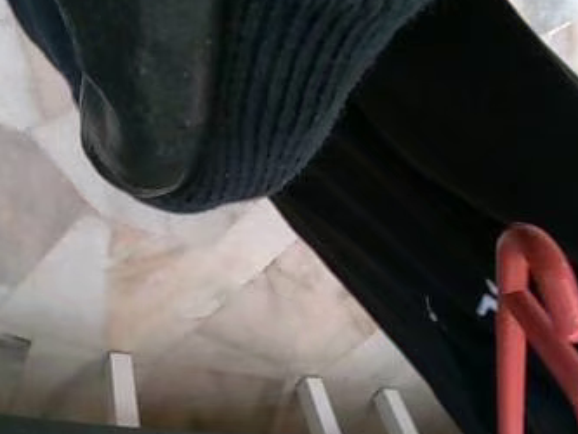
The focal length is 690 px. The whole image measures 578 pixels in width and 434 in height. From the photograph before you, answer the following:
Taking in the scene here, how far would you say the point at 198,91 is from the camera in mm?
62

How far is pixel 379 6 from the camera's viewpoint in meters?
0.06

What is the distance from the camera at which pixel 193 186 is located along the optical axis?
7.3cm

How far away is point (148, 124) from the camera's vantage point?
0.212 feet

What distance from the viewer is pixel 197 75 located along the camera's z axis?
0.06m

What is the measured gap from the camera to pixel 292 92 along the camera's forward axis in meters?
0.06

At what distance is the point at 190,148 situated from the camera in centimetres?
6.7

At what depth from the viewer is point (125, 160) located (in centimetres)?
6.9

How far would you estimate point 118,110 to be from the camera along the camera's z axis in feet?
0.21
